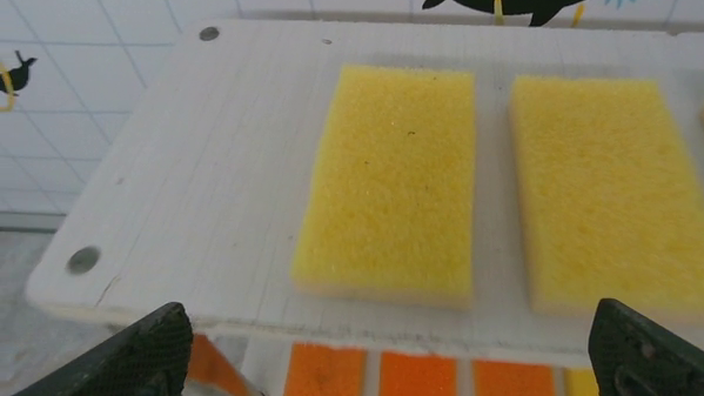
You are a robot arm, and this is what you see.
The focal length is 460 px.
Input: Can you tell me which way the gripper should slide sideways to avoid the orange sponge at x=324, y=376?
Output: Right.
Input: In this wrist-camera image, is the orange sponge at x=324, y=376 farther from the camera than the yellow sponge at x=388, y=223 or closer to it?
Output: Farther.
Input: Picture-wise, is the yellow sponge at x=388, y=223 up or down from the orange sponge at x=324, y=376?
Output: Up.
